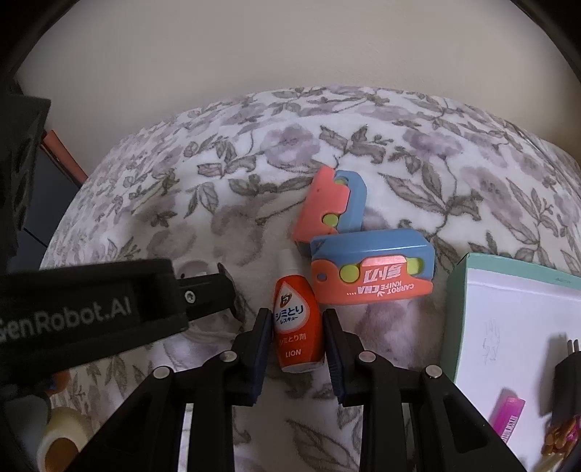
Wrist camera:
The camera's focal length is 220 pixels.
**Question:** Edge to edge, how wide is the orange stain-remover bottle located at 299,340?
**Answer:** Roughly 2.5 centimeters.

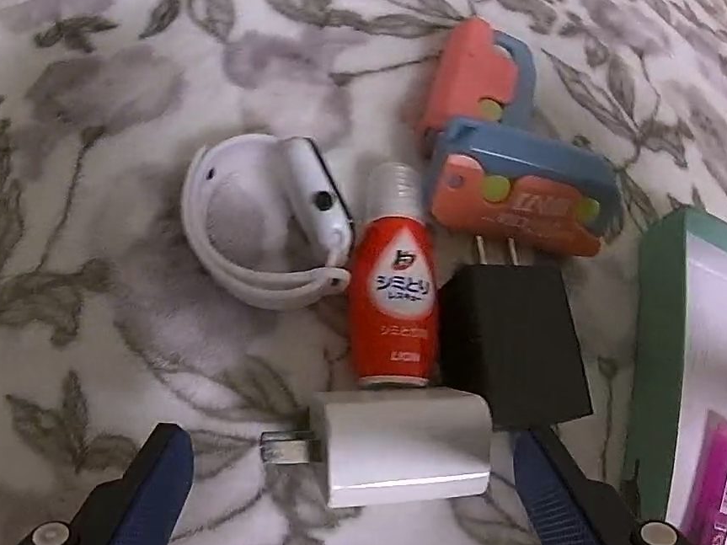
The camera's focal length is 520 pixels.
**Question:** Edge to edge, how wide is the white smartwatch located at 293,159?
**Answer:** Roughly 4.8 centimeters.

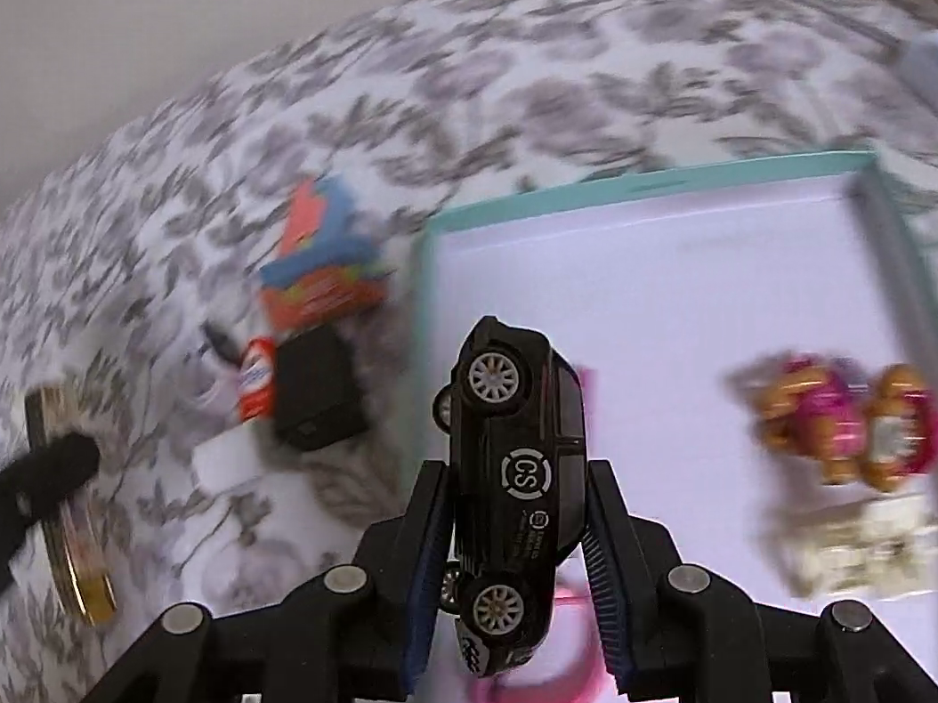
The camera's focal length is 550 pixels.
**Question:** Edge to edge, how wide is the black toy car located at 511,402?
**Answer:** Roughly 2.5 centimeters.

